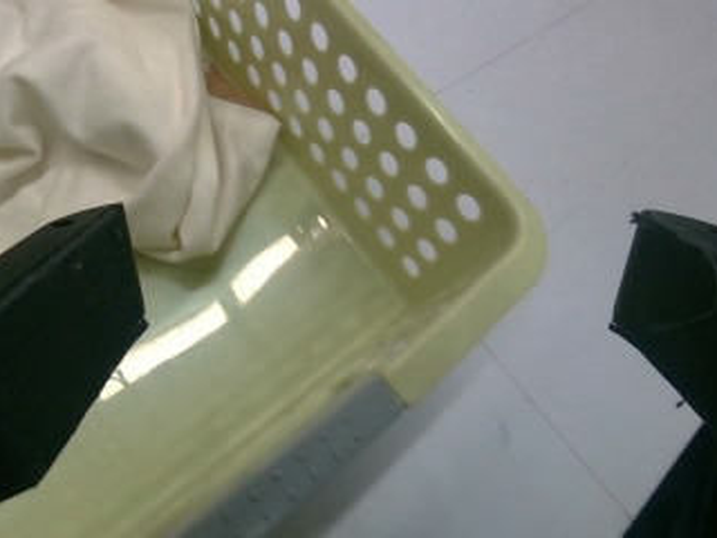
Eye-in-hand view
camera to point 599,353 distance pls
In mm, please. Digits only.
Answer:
219
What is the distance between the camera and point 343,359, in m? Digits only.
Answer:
0.189
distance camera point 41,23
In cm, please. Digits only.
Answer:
18.9
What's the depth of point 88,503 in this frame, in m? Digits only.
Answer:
0.153
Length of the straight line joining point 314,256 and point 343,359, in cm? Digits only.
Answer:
4.5
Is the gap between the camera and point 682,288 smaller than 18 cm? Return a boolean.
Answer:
true
